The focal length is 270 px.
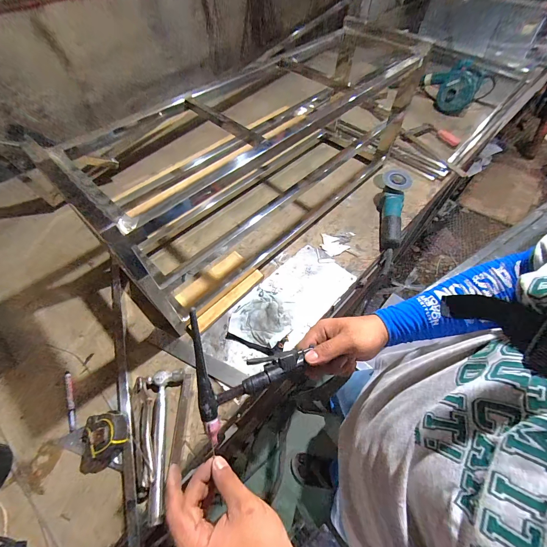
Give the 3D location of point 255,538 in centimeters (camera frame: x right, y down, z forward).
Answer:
(-1.7, 25.7, 26.2)

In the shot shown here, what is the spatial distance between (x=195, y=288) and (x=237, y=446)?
33.56 inches

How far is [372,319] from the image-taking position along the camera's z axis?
39.7 cm

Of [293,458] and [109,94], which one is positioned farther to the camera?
[109,94]

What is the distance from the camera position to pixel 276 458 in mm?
1179

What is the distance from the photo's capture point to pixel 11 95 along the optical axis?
120.9 centimetres

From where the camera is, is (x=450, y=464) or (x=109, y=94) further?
(x=109, y=94)

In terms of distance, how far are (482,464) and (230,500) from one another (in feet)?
0.800

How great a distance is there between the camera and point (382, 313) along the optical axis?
41.0cm

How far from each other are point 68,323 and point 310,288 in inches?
25.61

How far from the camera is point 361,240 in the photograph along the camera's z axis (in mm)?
879

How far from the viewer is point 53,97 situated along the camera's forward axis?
1294mm

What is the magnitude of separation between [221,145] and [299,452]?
1299 mm

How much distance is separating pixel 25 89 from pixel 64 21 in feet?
1.178

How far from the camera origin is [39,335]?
68.1cm

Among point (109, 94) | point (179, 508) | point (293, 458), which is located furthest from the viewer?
point (109, 94)

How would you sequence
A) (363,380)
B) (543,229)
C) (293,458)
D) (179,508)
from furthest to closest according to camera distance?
(543,229) → (293,458) → (363,380) → (179,508)

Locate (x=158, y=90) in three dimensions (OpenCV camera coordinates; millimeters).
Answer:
(-587, -931, 1374)

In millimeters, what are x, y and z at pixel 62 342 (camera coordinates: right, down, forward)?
(-531, 173, 680)

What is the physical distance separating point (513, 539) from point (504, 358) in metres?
0.121

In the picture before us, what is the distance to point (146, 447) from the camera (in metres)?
0.542

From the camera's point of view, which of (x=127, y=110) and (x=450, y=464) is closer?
(x=450, y=464)

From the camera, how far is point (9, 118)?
1.183m
